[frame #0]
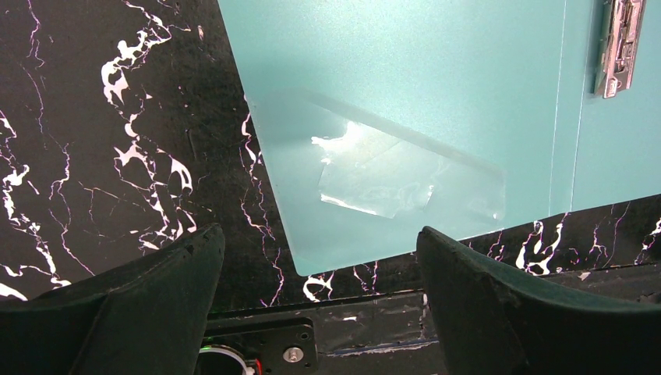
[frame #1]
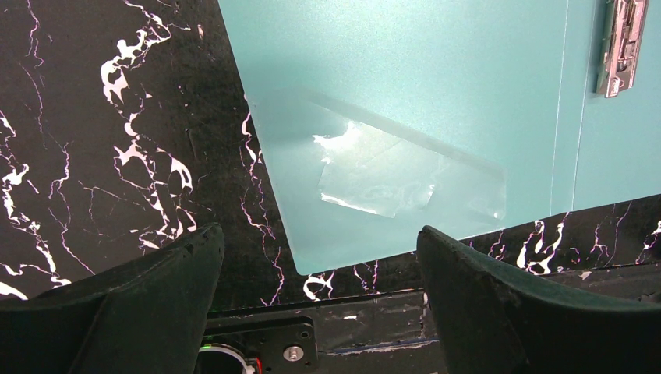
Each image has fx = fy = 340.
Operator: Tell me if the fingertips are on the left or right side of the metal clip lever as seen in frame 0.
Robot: left
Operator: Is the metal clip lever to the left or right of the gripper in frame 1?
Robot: right
